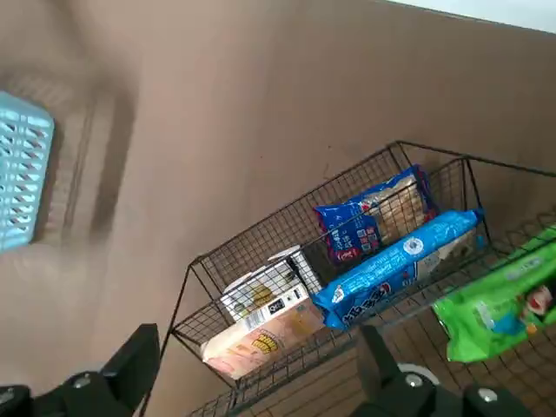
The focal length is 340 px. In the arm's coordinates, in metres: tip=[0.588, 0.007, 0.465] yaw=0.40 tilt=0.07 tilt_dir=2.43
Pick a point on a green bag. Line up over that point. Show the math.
Green bag: pixel (499, 304)
Spot straight below the gripper: (283, 226)
Error right in the picture ≈ 0.149 m
Error up in the picture ≈ -0.011 m
Picture right, in the arm's axes = (cos(yaw), sin(yaw)) = (cos(0.40), sin(0.40)) = (0.921, 0.389)
Picture up, in the arm's axes = (-sin(yaw), cos(yaw)) = (-0.389, 0.921)
Move = error right × picture right + error up × picture up = 0.149 × (0.921, 0.389) + (-0.011) × (-0.389, 0.921) = (0.142, 0.048) m
Goal = tip + move = (0.588, 0.007) + (0.142, 0.048) = (0.730, 0.055) m
Length of the move = √(0.142² + 0.048²) = 0.150 m
Lined up before the move (within 0.02 m)? 0.150 ≥ 0.02, so no
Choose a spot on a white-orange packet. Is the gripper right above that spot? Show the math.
White-orange packet: pixel (261, 317)
Spot straight below the gripper: (283, 226)
Error right in the picture ≈ -0.024 m
Error up in the picture ≈ -0.094 m
Picture right, in the arm's axes = (cos(yaw), sin(yaw)) = (cos(0.40), sin(0.40)) = (0.921, 0.389)
Picture up, in the arm's axes = (-sin(yaw), cos(yaw)) = (-0.389, 0.921)
Move = error right × picture right + error up × picture up = -0.024 × (0.921, 0.389) + (-0.094) × (-0.389, 0.921) = (0.014, -0.096) m
Goal = tip + move = (0.588, 0.007) + (0.014, -0.096) = (0.602, -0.089) m
Length of the move = √(0.014² + (-0.096)²) = 0.097 m
Lined up (within 0.02 m)? 0.097 ≥ 0.02, so no
